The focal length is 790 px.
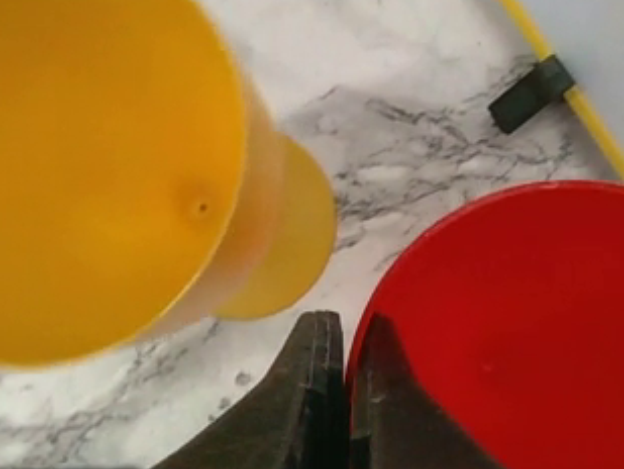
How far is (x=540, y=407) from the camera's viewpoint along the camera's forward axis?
0.156m

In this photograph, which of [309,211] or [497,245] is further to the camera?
[309,211]

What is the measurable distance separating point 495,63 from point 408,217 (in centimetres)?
6.8

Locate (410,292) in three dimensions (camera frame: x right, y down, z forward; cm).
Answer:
(1.8, 1.0, 14.4)

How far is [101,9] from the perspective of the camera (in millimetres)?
177

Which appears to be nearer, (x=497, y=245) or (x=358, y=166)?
(x=497, y=245)

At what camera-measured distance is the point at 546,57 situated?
0.853 feet

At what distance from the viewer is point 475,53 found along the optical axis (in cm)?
30.2

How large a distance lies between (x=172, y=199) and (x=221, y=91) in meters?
0.052

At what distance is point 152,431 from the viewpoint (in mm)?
312

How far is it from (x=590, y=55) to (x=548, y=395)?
14.8cm

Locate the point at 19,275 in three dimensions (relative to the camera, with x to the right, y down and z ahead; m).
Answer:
(-0.068, 0.010, 0.190)

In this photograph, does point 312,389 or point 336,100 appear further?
point 336,100

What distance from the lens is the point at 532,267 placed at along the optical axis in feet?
0.484

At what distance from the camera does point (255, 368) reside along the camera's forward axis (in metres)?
0.307

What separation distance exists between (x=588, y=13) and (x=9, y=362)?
0.205m

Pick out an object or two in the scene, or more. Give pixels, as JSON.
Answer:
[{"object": "yellow glass", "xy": [35, 140]}, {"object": "red wine glass", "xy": [620, 350]}]

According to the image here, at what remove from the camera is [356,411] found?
98 millimetres
